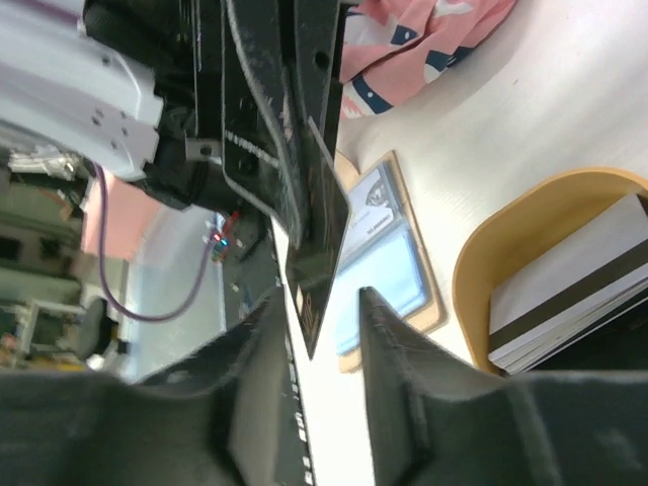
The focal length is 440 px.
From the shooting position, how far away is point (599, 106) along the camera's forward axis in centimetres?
23.6

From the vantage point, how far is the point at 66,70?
1.007 feet

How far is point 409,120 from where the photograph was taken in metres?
0.36

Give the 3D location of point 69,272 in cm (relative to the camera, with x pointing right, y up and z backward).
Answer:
(-284.6, -33.5, -487.9)

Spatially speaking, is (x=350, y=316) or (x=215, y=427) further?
(x=350, y=316)

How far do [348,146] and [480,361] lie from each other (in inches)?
10.59

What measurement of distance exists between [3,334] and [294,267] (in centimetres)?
532.6

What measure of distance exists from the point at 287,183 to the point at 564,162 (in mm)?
169

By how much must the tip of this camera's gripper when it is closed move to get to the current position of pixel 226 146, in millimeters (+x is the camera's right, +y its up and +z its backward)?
(-46, 64, -62)

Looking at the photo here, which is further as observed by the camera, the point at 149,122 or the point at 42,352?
the point at 42,352

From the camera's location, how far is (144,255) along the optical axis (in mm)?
950

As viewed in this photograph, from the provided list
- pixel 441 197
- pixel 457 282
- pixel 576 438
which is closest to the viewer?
pixel 576 438

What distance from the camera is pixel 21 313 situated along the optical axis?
4203 millimetres

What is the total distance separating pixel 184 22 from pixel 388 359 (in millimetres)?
245

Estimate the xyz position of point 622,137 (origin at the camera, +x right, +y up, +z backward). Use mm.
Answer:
(153, 54, -223)

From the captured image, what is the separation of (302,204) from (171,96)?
0.20m

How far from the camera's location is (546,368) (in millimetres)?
189

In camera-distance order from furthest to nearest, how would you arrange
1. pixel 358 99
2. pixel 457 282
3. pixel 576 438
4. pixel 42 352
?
pixel 42 352
pixel 358 99
pixel 457 282
pixel 576 438

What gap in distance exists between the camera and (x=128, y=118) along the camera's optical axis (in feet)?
1.47

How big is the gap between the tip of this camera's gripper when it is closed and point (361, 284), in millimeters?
196

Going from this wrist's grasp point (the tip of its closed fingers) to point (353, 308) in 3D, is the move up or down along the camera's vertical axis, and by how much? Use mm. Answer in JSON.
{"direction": "down", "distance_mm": 34}

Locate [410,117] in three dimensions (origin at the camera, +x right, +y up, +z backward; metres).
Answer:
(0.072, 0.103, -0.362)

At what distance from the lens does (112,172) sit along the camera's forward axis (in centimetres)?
47.0

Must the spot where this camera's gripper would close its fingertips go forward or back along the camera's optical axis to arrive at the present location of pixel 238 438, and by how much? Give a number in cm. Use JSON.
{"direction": "back", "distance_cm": 8.8}

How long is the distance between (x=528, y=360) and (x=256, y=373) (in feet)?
0.51

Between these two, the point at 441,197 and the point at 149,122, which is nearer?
the point at 441,197

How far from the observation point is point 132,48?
0.878 ft
